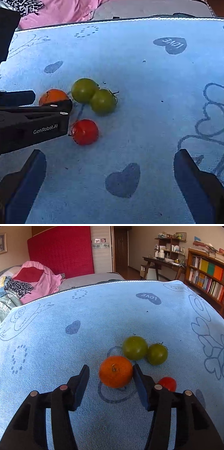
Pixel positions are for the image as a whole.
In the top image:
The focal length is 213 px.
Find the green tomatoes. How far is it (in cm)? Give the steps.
Location: (84, 90)
Edge pixels: (76, 101), (90, 79)
Apparent span = sqrt((90 - 76)**2 + (101 - 79)**2) = 26 px
Physical span ~ 3.3 cm
Distance from the camera = focal length * physical span / apparent span = 213 * 3.3 / 26 = 27.0 cm
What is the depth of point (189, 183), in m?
0.092
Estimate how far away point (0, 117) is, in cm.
13.9
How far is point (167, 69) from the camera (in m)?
0.310
